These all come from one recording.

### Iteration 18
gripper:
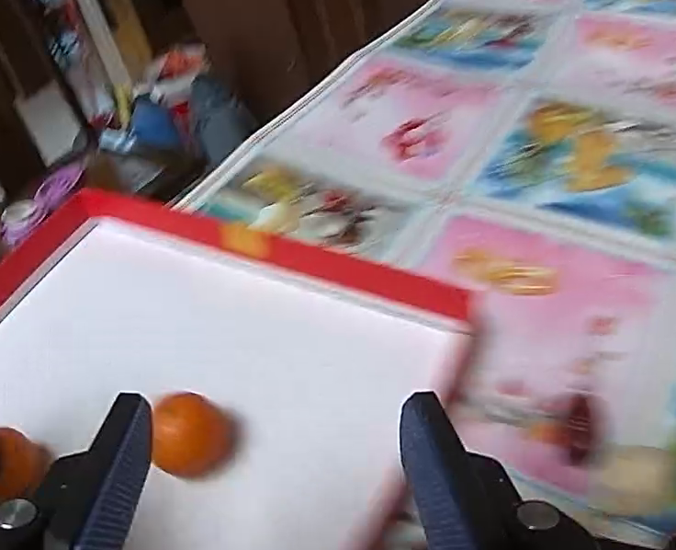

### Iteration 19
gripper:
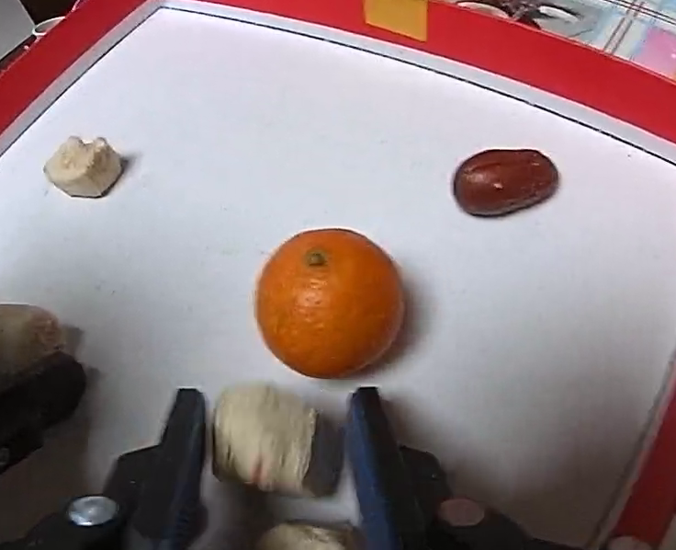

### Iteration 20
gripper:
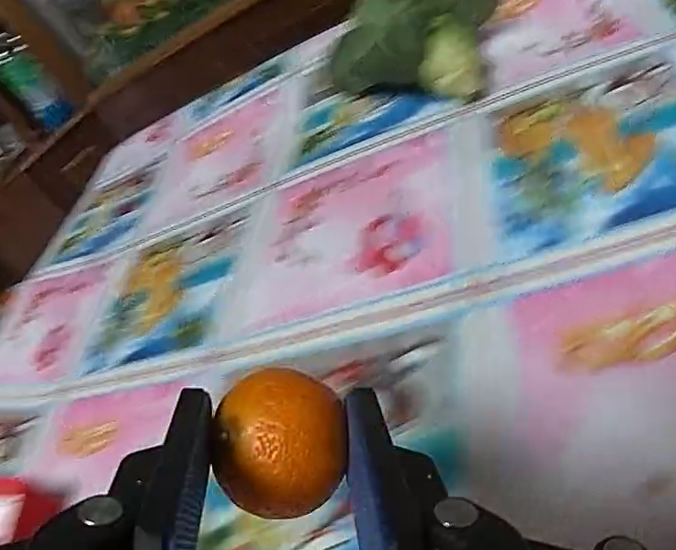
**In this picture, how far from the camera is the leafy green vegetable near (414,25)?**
About 32.8 cm

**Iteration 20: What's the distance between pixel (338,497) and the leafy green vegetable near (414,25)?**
About 27.3 cm

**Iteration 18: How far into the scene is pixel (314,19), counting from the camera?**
About 141.9 cm

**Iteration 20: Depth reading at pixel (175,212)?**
About 45.3 cm

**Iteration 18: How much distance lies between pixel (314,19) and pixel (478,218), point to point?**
About 130.0 cm

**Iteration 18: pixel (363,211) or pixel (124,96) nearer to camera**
Pixel (363,211)

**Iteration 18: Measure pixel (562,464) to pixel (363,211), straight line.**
About 18.8 cm

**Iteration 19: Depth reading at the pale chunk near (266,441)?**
About 10.5 cm

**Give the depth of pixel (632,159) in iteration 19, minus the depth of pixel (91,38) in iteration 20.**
-115.9 cm

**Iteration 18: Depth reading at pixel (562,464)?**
About 19.8 cm

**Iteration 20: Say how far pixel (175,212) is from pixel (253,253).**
About 13.9 cm

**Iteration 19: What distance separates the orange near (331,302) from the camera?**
About 11.4 cm

